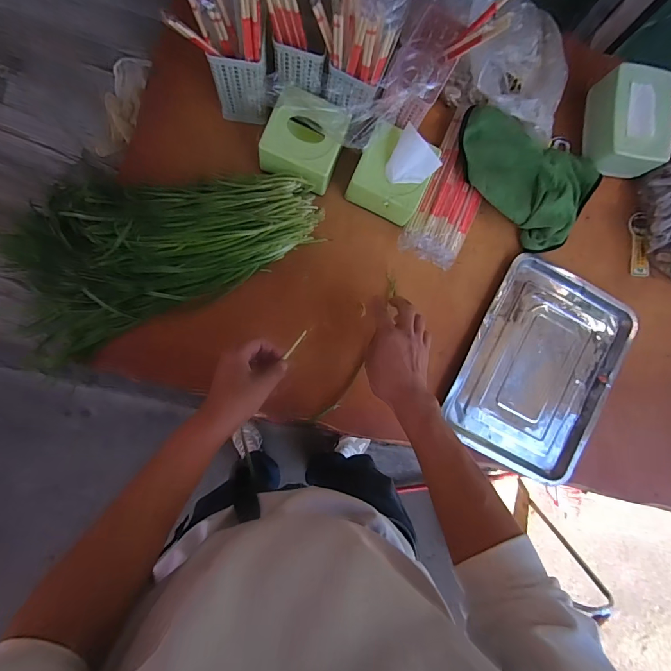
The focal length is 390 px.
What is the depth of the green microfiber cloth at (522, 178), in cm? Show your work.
Endpoints: (462, 120), (592, 194)
Real size ~ 25.2 cm
Size in pixels = sqrt((592 - 462)**2 + (194 - 120)**2) = 150 px
Depth = focal length * real size / size in pixels = 390 * 25.2 / 150 = 65.5 cm
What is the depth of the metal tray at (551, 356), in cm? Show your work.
Endpoints: (581, 277), (495, 462)
Real size ~ 34.9 cm
Size in pixels = sqrt((581 - 495)**2 + (462 - 277)**2) = 204 px
Depth = focal length * real size / size in pixels = 390 * 34.9 / 204 = 66.7 cm
